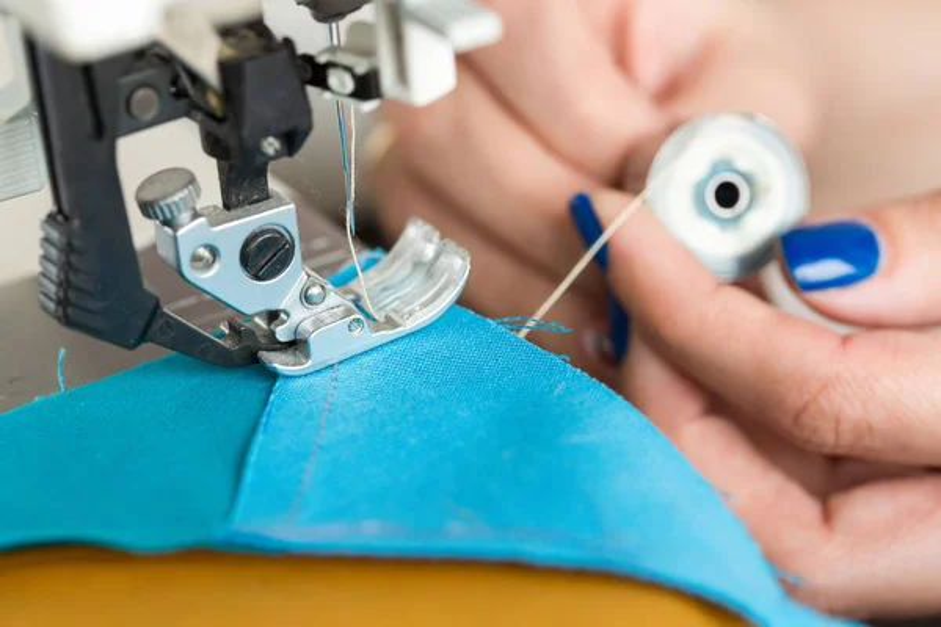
the sewing machine presser foot @ (290, 289) physical width: 2.0 cm
length of the sewing machine presser foot @ (290, 289): 3.9 cm
width (the thread spool @ (728, 192)): 2.1 cm
